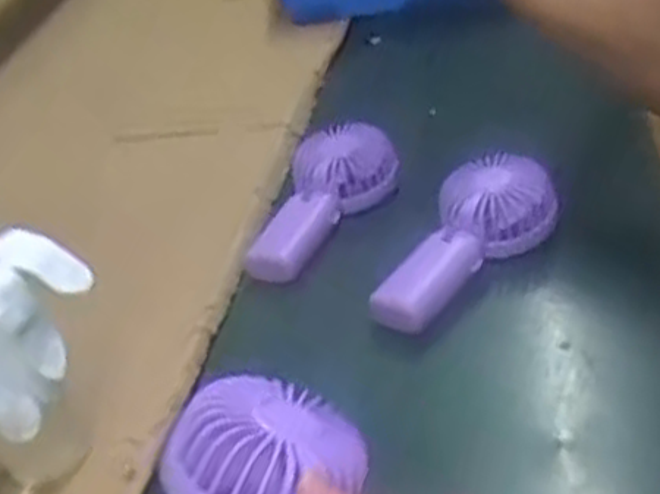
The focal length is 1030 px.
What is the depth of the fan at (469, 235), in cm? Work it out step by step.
Opposite edges: (369, 304), (547, 171)
Real span ~ 16.3 cm
Span in the image = sqrt((547 - 369)**2 + (304 - 171)**2) = 222 px
Depth = focal length * real span / span in the image = 1030 * 16.3 / 222 = 75.6 cm
